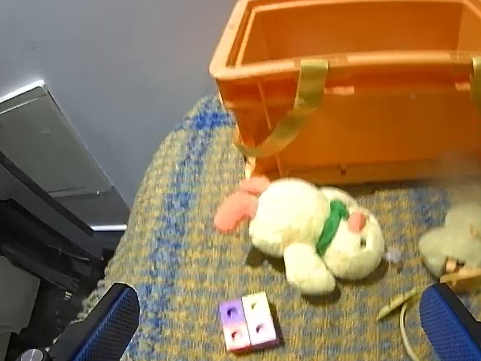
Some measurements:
Input: What size is the plush duck at (324, 237) along its longest edge (inches)? A rough figure will do.
Output: 5 inches
Input: how far away is the orange bin from the camera in this shot
(in inches) A rough figure will do.
Output: 9 inches
